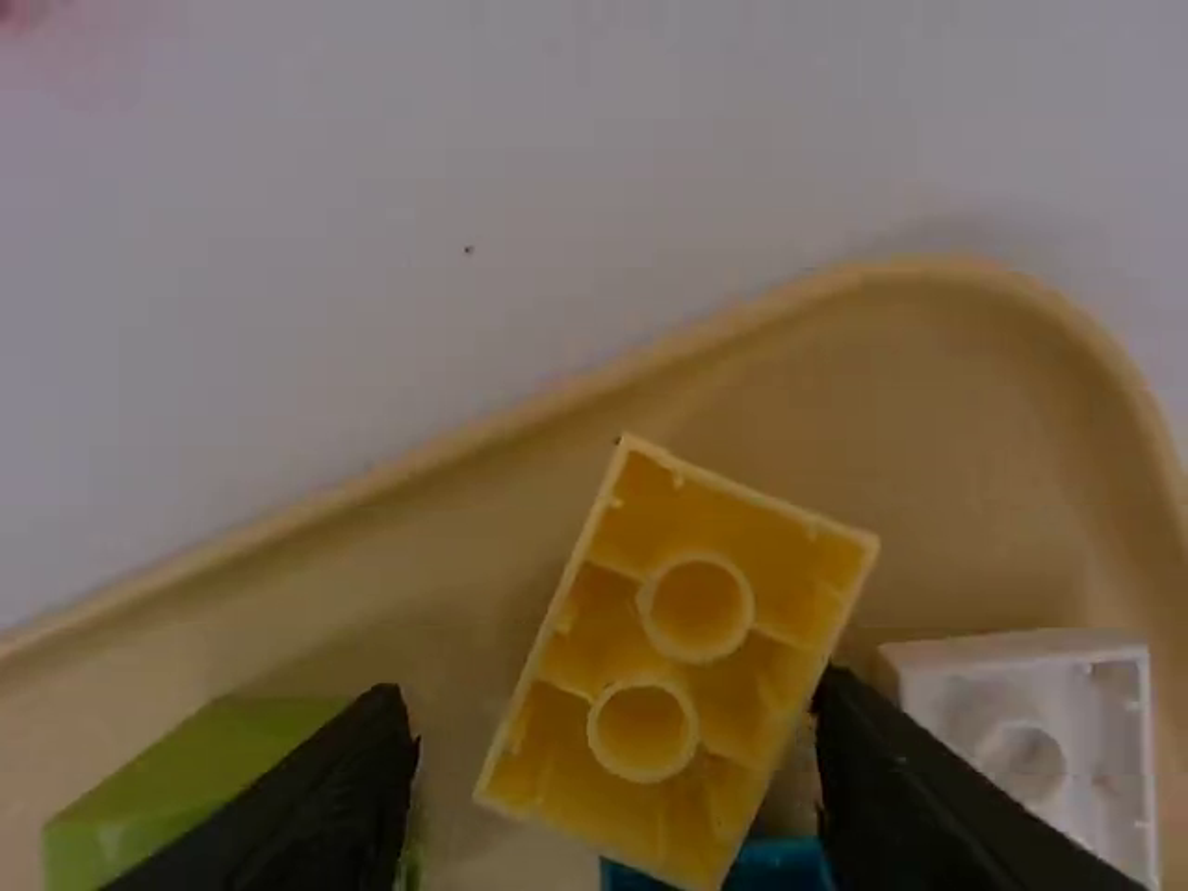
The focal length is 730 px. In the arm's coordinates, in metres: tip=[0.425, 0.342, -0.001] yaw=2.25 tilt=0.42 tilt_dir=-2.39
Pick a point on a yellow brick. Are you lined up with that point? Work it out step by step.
Yellow brick: pixel (680, 658)
Going straight down, the gripper lands at: (613, 715)
Error right in the picture ≈ 0.007 m
Error up in the picture ≈ 0.014 m
Picture right, in the arm's axes = (cos(yaw), sin(yaw)) = (cos(2.25), sin(2.25)) = (-0.628, 0.778)
Picture up, in the arm's axes = (-sin(yaw), cos(yaw)) = (-0.778, -0.628)
Move = error right * picture right + error up * picture up = 0.007 * (-0.628, 0.778) + 0.014 * (-0.778, -0.628) = (-0.015, -0.003) m
New position = tip + move = (0.425, 0.342) + (-0.015, -0.003) = (0.410, 0.339) m
Distance to move = sqrt((-0.015)^2 + (-0.003)^2) = 0.015 m
Lined up (within 0.02 m)? 0.015 < 0.02, so yes
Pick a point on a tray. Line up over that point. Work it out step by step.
Tray: pixel (929, 279)
Going straight down, the gripper lands at: (613, 715)
Error right in the picture ≈ 0.044 m
Error up in the picture ≈ 0.058 m
Picture right, in the arm's axes = (cos(yaw), sin(yaw)) = (cos(2.25), sin(2.25)) = (-0.628, 0.778)
Picture up, in the arm's axes = (-sin(yaw), cos(yaw)) = (-0.778, -0.628)
Move = error right * picture right + error up * picture up = 0.044 * (-0.628, 0.778) + 0.058 * (-0.778, -0.628) = (-0.073, -0.002) m
New position = tip + move = (0.425, 0.342) + (-0.073, -0.002) = (0.352, 0.340) m
Distance to move = sqrt((-0.073)^2 + (-0.002)^2) = 0.073 m
Lined up already (within 0.02 m)? 0.073 >= 0.02, so no
